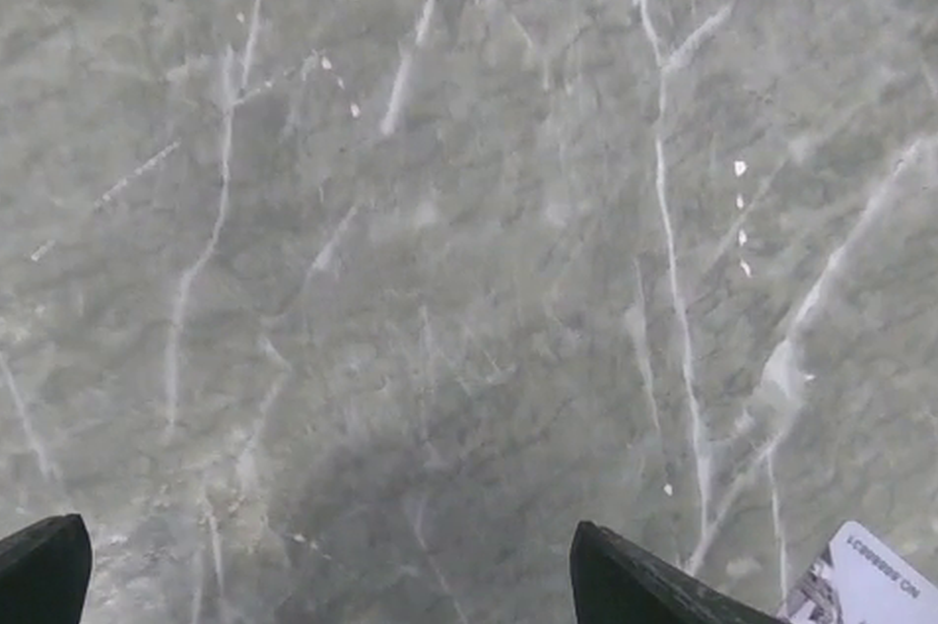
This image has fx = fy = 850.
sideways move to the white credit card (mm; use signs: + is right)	144
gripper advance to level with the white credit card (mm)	33
